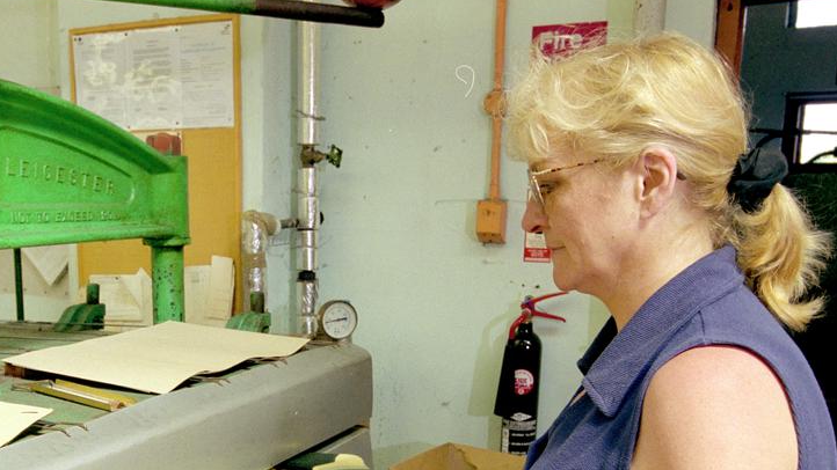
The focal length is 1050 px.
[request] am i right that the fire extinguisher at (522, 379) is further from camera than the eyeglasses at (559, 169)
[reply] Yes.
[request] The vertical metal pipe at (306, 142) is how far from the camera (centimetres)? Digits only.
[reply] 253.4
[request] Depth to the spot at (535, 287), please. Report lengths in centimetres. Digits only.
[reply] 249.5
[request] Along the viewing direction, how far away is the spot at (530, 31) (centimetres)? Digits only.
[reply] 240.2
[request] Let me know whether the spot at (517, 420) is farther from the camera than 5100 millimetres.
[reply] No.
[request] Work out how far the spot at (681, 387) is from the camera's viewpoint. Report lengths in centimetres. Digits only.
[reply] 95.9
